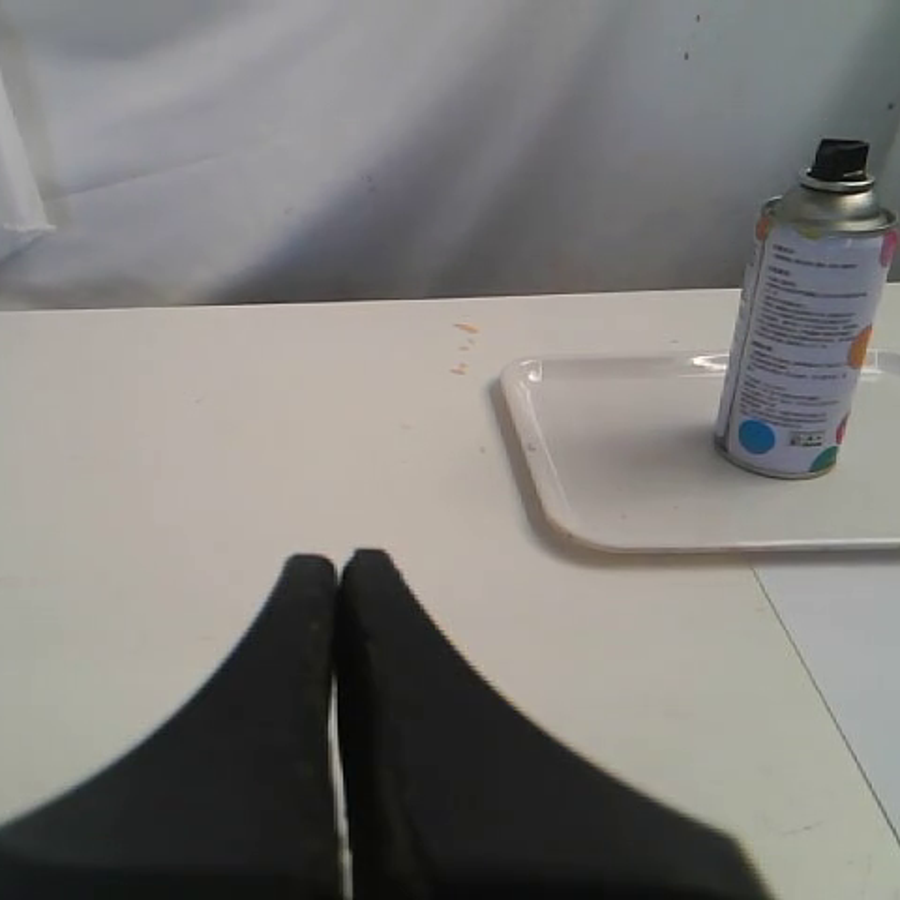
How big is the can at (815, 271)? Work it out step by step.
Real size ≈ 16.5 cm
Endpoints: (761, 474), (851, 141)
Size in pixels = √((851 − 761)² + (474 − 141)²) = 345 px
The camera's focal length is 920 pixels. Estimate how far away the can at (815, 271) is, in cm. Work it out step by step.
Depth = focal length × real size / size in pixels = 920 × 16.5 / 345 = 44.0 cm
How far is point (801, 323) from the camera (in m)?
0.435
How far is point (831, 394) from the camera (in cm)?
44.7
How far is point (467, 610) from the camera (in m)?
0.401
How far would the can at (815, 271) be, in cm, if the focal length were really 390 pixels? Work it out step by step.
Depth = focal length × real size / size in pixels = 390 × 16.5 / 345 = 18.7 cm
